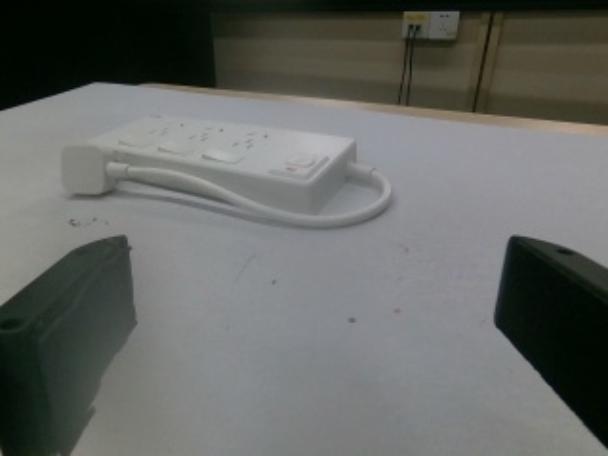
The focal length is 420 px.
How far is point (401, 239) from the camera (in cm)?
24.0
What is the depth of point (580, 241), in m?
0.23
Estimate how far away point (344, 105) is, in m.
0.55
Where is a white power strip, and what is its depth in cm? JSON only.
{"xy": [277, 168], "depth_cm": 26.9}
